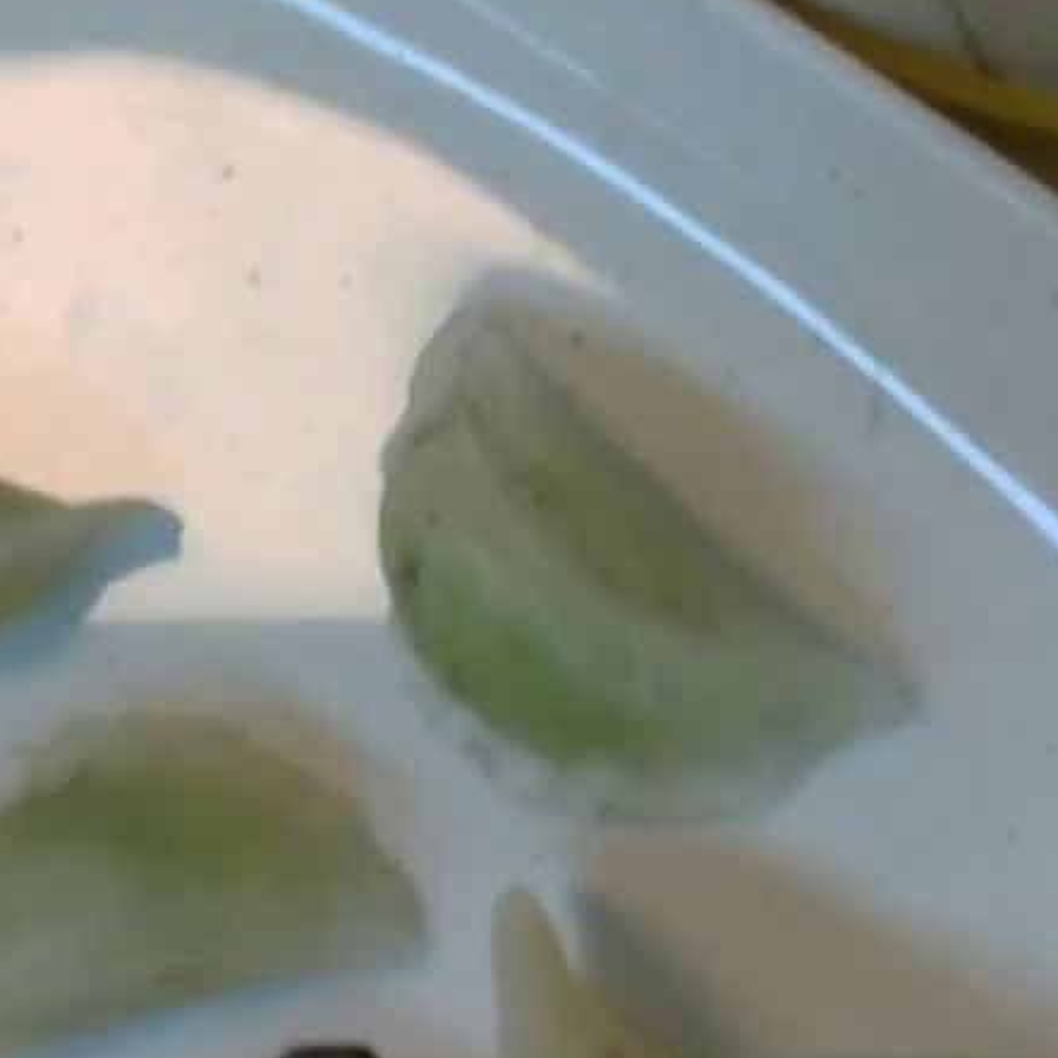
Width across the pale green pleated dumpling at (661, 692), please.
The pale green pleated dumpling at (661, 692): about 1.0 inches.
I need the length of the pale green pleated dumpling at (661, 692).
I'd guess 1.8 inches.
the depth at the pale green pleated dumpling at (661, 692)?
Close to 7.0 inches.
